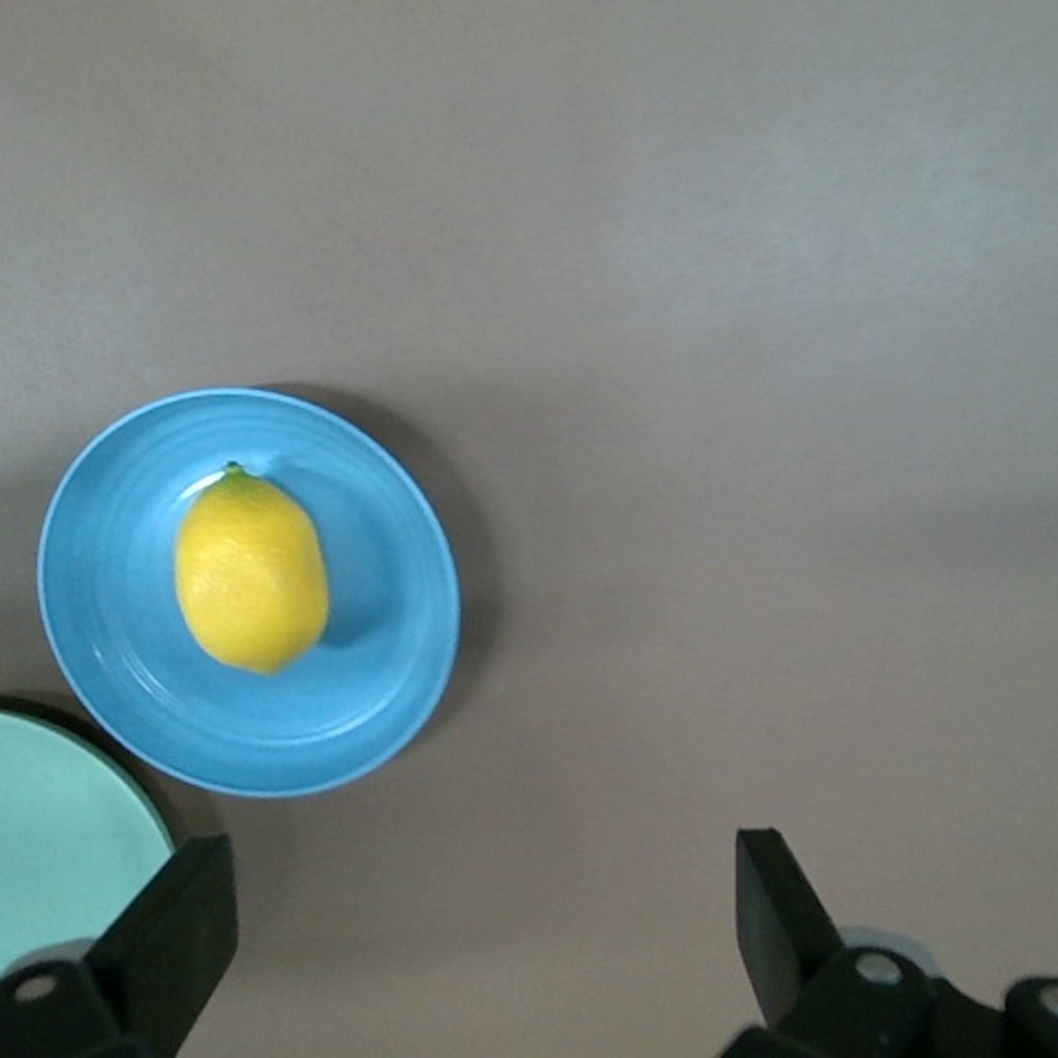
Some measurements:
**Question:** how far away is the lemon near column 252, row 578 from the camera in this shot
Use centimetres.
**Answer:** Roughly 34.7 cm.

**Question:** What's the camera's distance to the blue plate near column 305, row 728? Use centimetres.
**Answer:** It's 41.5 cm away.

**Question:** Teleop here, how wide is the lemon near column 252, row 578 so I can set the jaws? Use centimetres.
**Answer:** My estimate is 7.4 cm.

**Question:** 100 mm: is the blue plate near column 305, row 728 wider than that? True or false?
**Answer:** True

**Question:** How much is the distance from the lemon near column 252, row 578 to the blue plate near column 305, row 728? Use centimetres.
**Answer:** Just about 10.3 cm.

